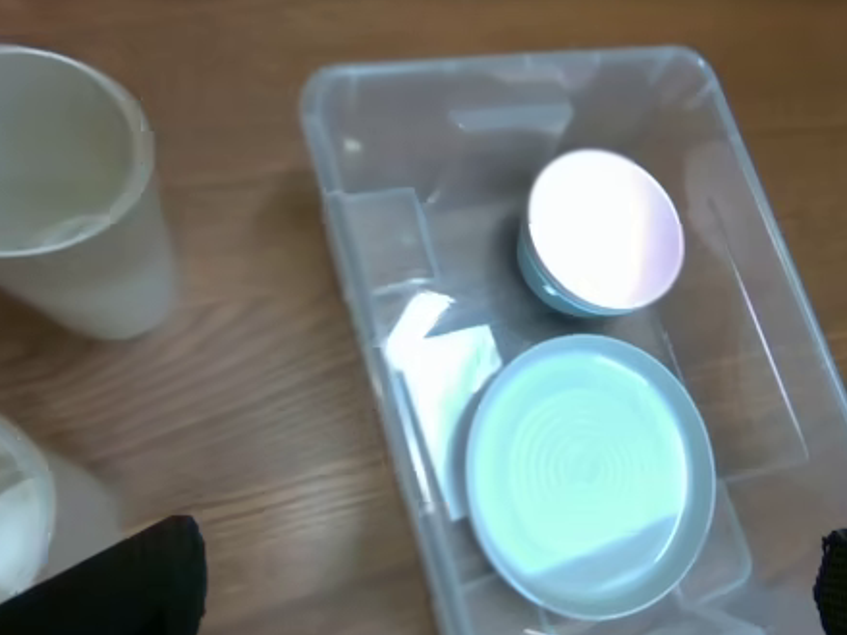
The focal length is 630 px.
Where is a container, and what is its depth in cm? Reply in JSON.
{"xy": [437, 134], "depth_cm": 40.0}
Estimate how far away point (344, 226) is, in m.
0.323
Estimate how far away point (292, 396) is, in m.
0.411
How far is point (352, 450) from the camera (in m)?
0.414
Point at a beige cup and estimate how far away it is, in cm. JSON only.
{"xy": [24, 149], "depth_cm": 28.8}
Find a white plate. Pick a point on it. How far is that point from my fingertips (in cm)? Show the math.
Where the fingertips would meet: at (507, 548), depth ≈ 9.5 cm
White plate: at (591, 477), depth ≈ 44.3 cm
Ahead = object depth − fingertip depth = 44.3 − 9.5 = 34.8 cm
Right of the fingertips ≈ 5.5 cm
Down from the fingertips ≈ 7.3 cm
Distance = √(ahead² + right² + down²) = √(34.8² + 5.5² + 7.3²) = 36.0 cm
